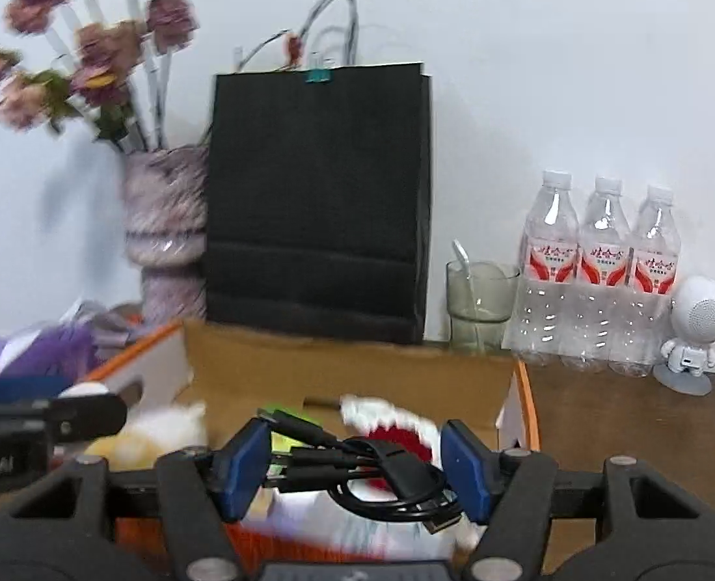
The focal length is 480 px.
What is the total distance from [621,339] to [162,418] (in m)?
0.50

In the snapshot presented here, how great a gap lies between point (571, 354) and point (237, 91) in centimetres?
50.2

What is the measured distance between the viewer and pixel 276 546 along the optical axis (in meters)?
0.21

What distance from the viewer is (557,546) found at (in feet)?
0.89

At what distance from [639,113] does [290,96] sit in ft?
1.35

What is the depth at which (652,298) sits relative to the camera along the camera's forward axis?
488 mm

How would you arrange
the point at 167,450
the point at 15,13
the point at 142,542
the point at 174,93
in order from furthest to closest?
the point at 174,93 → the point at 15,13 → the point at 167,450 → the point at 142,542

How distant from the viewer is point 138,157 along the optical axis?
1.781ft

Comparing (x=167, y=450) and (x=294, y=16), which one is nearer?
(x=167, y=450)

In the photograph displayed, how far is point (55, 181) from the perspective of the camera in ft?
2.52

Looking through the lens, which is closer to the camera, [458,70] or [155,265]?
[458,70]

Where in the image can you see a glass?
(479, 305)

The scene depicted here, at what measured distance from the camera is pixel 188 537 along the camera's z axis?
0.06 meters

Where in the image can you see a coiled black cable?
(375, 474)

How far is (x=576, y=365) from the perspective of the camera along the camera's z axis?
1.806 ft

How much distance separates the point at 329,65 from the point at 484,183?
0.25 m

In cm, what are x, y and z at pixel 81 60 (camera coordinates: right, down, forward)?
(-29.9, -25.5, 42.4)

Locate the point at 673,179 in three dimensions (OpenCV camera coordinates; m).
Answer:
(0.386, -0.140, 0.493)

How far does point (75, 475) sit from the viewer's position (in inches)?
2.98
